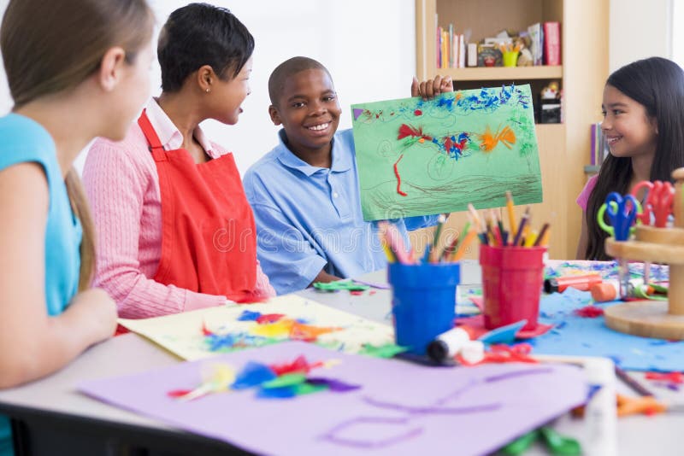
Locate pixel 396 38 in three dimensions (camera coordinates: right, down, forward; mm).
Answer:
(288, -1010, 3893)

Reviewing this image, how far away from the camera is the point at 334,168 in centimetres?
212

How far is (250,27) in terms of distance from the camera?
271 centimetres

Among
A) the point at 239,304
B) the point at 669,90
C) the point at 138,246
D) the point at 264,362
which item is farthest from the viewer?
the point at 669,90

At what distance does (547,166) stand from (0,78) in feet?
10.6

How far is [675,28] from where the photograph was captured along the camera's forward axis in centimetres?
418

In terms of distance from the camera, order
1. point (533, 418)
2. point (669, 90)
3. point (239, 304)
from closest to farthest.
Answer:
1. point (533, 418)
2. point (239, 304)
3. point (669, 90)

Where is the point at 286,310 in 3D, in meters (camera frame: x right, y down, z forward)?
(-0.09, 0.13, 1.17)

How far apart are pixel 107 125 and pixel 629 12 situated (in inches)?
153

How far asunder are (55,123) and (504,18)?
3814mm

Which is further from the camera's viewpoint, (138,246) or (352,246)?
(352,246)

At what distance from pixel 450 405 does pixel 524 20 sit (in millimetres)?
4098

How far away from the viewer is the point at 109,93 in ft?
3.27

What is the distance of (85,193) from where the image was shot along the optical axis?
1.09 meters

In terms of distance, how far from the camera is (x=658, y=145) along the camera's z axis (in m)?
2.15

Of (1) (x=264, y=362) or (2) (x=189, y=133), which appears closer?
(1) (x=264, y=362)

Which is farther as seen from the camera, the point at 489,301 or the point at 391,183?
the point at 391,183

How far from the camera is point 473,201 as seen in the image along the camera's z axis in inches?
69.7

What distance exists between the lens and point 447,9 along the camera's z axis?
4.37 meters

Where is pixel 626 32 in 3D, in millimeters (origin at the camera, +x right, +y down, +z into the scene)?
(1630, -1125, 4203)

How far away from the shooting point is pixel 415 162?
1.80 m

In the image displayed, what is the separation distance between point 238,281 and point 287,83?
2.40ft

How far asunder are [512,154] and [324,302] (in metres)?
0.75
